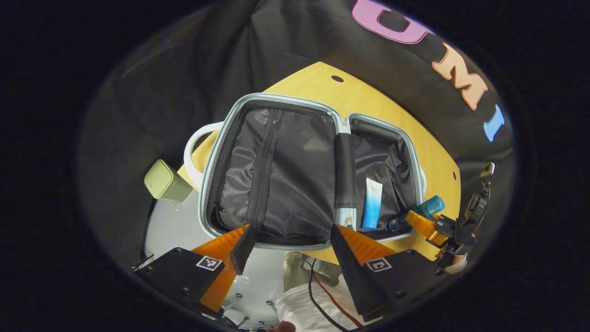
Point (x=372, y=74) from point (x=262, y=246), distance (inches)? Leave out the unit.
30.6

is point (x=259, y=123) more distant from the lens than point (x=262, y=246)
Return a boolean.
true

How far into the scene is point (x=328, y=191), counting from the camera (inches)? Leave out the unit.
9.3

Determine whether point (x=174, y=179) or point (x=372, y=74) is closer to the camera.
point (x=372, y=74)

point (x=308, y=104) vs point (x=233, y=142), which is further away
point (x=308, y=104)

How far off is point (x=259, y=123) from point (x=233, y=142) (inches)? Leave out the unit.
2.8

